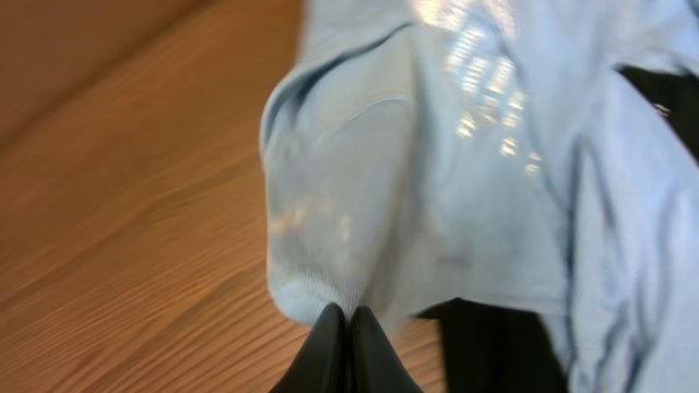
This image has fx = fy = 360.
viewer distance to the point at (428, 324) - 283 mm
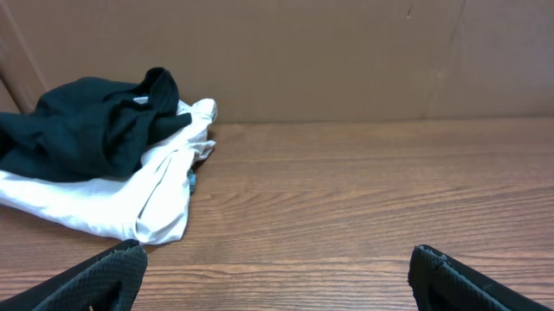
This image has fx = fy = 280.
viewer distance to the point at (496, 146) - 520 mm
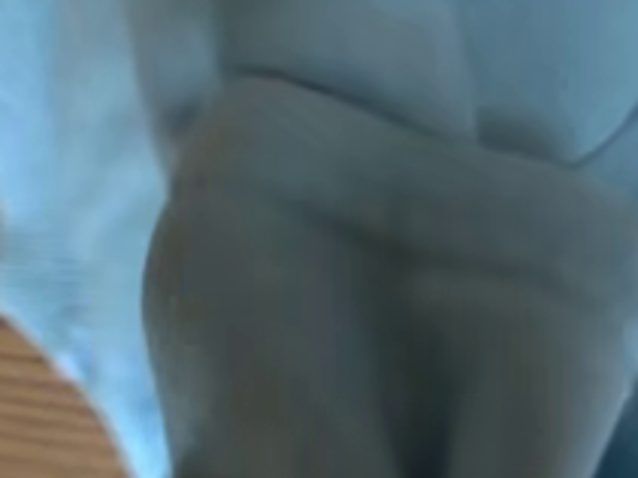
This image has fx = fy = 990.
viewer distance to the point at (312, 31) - 169 mm
